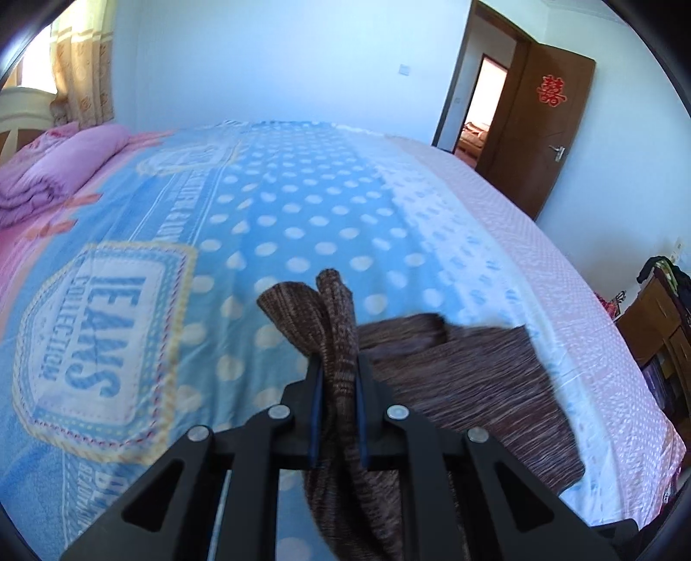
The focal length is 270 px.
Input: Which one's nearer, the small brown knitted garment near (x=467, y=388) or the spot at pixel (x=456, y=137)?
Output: small brown knitted garment near (x=467, y=388)
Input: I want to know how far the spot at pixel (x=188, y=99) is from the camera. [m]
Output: 1.280
